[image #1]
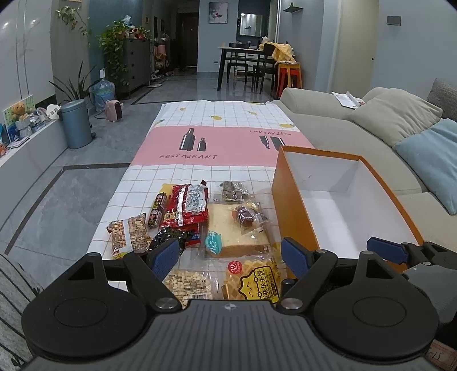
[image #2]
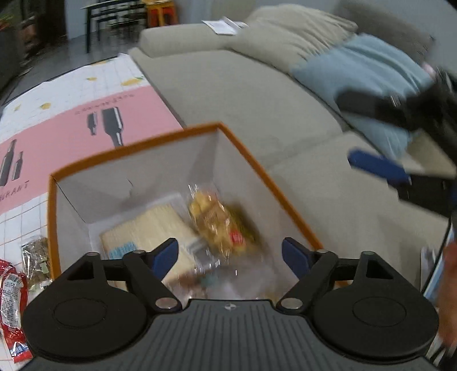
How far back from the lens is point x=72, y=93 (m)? 0.474 m.
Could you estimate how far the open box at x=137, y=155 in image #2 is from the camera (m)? 0.222 m.
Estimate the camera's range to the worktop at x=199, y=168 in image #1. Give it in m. 0.536 m.
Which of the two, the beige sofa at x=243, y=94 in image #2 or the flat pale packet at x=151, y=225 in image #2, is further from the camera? The beige sofa.
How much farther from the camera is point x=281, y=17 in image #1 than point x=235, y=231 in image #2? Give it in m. 2.807 m.
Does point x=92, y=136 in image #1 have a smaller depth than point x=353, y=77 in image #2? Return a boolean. False
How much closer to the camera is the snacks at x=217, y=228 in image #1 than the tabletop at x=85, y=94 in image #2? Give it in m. 0.118 m.
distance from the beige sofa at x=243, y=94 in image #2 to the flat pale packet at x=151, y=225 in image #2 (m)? 0.437 m.
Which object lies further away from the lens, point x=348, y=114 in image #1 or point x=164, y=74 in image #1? Point x=164, y=74 in image #1.
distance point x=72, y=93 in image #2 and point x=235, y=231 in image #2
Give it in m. 0.646 m.
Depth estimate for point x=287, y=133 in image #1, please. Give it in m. 0.769 m.
